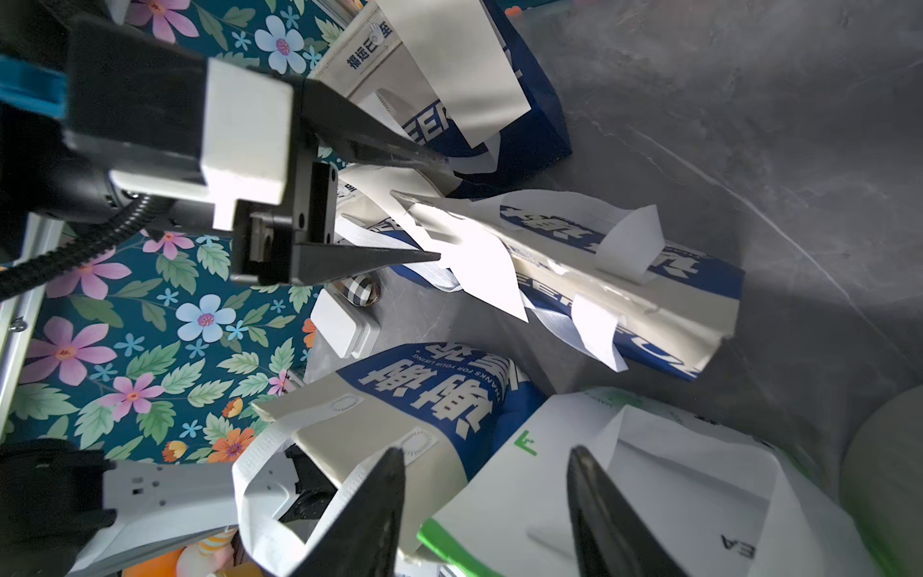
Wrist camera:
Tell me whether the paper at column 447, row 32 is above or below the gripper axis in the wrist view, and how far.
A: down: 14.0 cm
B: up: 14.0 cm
B
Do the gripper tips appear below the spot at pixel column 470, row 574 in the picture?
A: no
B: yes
A
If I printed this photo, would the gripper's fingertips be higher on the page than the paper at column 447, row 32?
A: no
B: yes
A
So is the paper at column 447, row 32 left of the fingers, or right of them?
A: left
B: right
A
